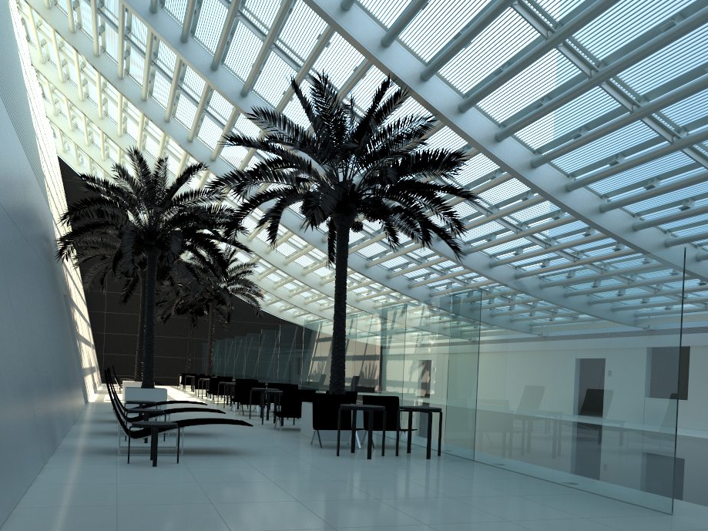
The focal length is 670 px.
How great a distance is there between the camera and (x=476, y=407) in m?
10.0

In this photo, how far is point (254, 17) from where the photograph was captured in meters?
16.1

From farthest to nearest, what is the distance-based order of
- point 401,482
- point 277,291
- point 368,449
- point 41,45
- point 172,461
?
point 277,291
point 41,45
point 368,449
point 172,461
point 401,482

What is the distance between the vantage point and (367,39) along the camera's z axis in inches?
528

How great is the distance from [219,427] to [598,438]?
8635mm

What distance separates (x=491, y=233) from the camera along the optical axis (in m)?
19.3

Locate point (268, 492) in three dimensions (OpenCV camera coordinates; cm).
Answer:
(-88, 230, 662)

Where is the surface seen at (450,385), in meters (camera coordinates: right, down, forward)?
(1.45, 1.80, 9.95)

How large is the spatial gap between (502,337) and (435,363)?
85.3 inches

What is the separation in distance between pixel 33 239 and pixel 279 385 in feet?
26.0

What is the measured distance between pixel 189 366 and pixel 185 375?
4.19 m

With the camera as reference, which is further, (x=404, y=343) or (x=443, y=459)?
(x=404, y=343)

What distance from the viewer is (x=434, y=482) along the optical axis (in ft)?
25.1

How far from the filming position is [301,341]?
2015cm

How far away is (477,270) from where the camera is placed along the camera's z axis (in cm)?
2054

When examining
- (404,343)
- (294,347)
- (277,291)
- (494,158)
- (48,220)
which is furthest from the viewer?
(277,291)

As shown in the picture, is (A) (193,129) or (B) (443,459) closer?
(B) (443,459)

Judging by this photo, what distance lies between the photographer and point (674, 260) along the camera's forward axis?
6.76 meters

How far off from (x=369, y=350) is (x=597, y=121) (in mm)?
6330

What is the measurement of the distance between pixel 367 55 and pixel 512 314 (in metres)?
6.46

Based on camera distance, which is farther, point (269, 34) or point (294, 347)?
point (294, 347)

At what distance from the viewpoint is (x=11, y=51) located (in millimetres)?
17925

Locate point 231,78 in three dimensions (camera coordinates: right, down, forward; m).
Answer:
(-3.21, -4.81, 18.80)
